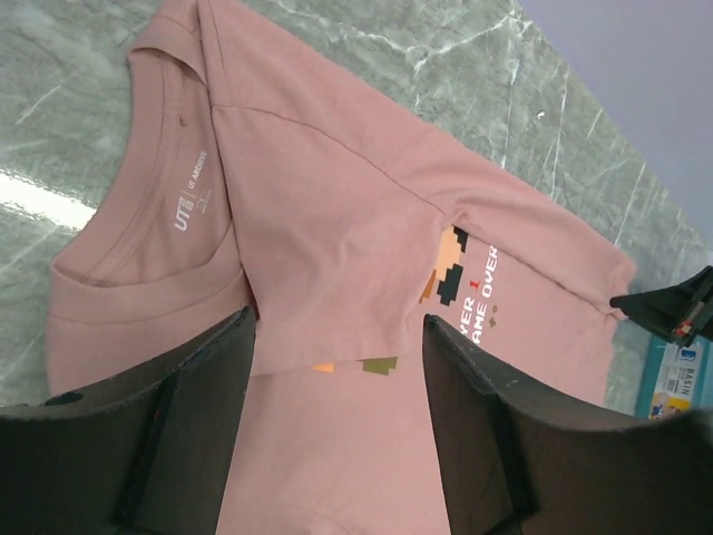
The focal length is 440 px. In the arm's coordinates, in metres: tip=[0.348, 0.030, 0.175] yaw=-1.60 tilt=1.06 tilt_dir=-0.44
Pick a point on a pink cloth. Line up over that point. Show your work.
Pink cloth: pixel (265, 155)
Going straight down, the gripper lands at: (199, 304)
Error right in the image ~ 0.041 m
Error up in the image ~ 0.104 m
Image right, in the arm's axes = (cos(yaw), sin(yaw)) = (cos(-1.60), sin(-1.60)) = (-0.029, -1.000)
Image up, in the arm's axes = (-sin(yaw), cos(yaw)) = (1.000, -0.029)
Move = error right * image right + error up * image up = 0.041 * (-0.029, -1.000) + 0.104 * (1.000, -0.029) = (0.103, -0.044) m
Target = tip + move = (0.348, 0.030) + (0.103, -0.044) = (0.451, -0.014) m
Length of the move = sqrt(0.103**2 + (-0.044)**2) = 0.112 m
Lined up to begin with (within 0.02 m)? 0.112 >= 0.02, so no
